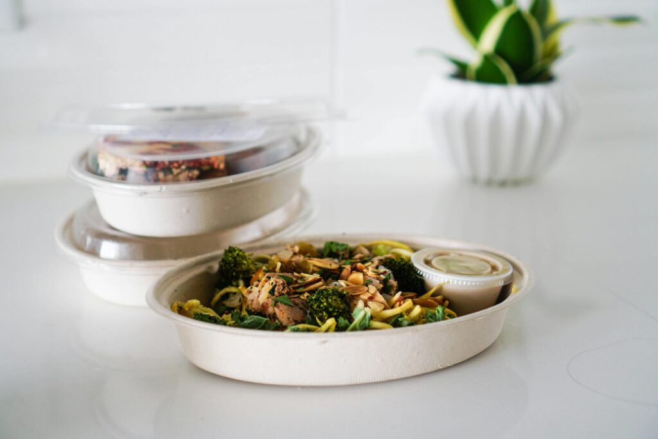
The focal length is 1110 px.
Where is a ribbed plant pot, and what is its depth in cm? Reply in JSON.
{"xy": [499, 126], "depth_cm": 100.3}
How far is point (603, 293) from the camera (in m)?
0.794
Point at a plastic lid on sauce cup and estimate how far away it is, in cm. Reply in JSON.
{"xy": [462, 267], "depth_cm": 72.3}
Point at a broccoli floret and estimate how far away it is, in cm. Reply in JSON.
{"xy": [328, 304], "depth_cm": 66.1}
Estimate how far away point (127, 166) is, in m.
0.763
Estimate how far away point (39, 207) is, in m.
0.992
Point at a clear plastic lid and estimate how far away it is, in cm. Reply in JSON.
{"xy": [190, 139], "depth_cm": 78.8}
